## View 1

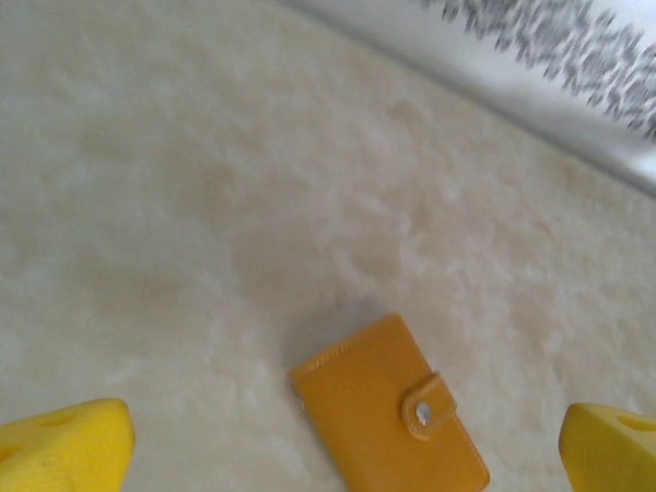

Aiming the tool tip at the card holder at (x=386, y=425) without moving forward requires 20 millimeters right and 91 millimeters down.
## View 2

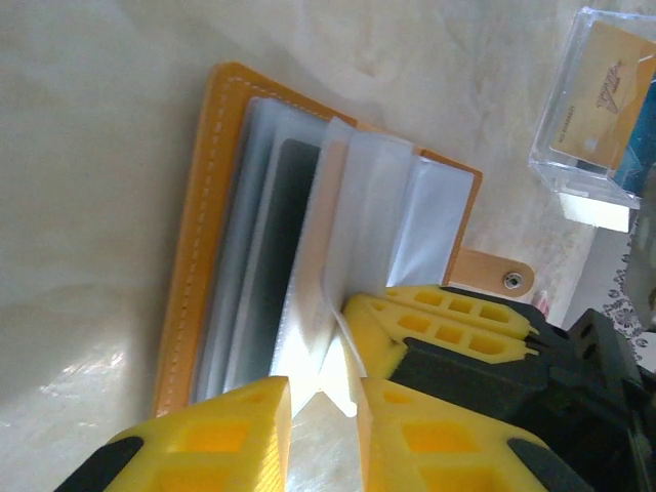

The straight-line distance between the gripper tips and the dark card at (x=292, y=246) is 50 millimeters.
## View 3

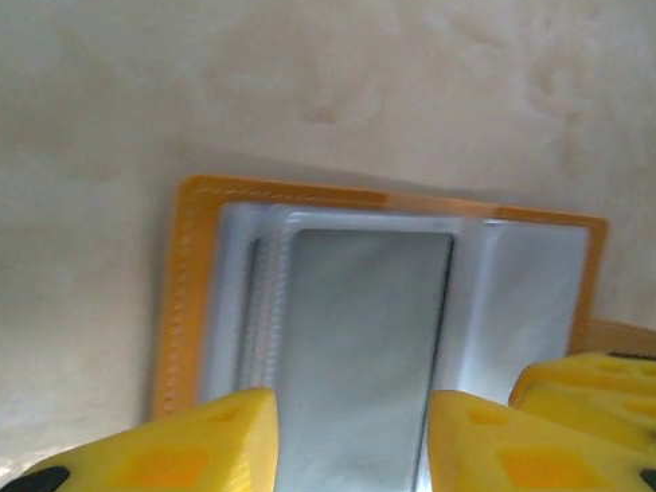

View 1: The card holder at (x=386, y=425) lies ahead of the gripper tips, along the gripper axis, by 86 millimeters.
